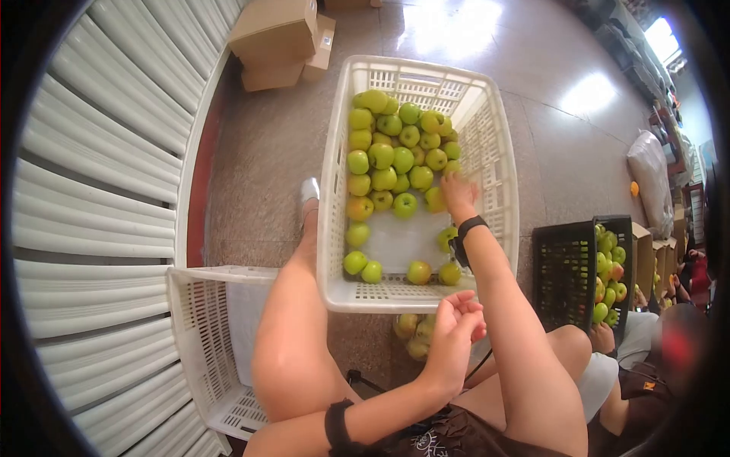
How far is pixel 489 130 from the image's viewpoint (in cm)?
47.8

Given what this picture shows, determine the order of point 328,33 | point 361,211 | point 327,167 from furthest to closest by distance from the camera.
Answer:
point 328,33
point 361,211
point 327,167

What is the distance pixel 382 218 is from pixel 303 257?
26.1 cm

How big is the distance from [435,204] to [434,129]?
7.96 inches

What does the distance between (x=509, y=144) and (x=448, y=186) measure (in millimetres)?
186

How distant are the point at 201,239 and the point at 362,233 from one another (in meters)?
0.54

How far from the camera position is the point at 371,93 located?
484mm

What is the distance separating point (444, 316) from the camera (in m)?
0.23

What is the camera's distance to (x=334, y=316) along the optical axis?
2.027 ft

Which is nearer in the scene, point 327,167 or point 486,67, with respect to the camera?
point 327,167

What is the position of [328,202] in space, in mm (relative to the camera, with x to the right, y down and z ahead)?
(-67, -31, 395)

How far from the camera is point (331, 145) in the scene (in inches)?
15.83

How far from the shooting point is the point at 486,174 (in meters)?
0.51

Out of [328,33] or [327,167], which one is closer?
[327,167]

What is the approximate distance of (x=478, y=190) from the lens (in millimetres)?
535

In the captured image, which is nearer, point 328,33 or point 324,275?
point 324,275

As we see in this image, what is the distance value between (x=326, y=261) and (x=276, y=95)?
66.3 centimetres

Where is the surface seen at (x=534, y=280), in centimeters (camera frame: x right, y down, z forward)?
(60.3, 21.7, 66.3)

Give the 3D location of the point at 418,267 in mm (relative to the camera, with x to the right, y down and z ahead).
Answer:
(132, 124, 597)

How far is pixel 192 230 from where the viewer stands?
61.2 centimetres

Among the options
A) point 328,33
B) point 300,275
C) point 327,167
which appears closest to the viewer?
point 300,275

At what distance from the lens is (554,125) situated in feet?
2.47

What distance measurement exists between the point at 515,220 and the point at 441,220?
278 millimetres
